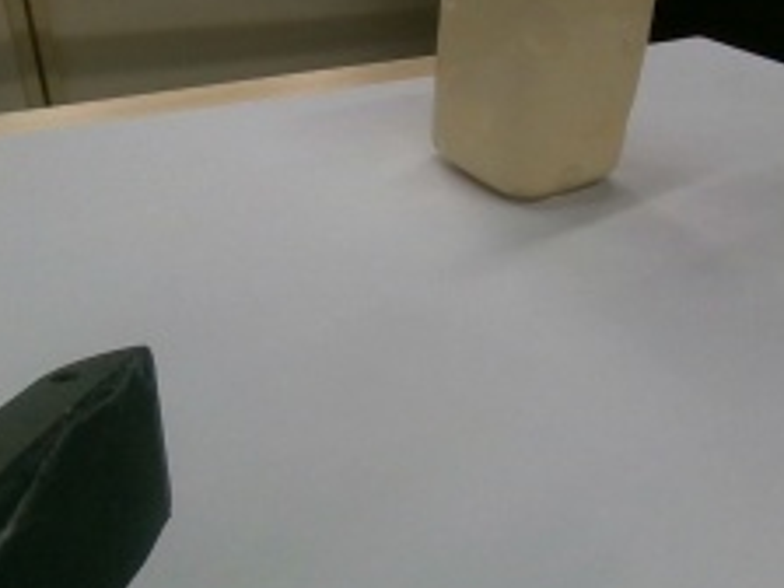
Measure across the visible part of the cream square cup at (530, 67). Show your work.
Actual span ~ 9.4 cm
Endpoints: (440, 56), (635, 80)
Apparent span = sqrt((635 - 440)**2 + (80 - 56)**2) = 196 px
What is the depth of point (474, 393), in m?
0.253
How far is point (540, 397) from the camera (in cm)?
25.3
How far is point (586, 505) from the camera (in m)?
0.216
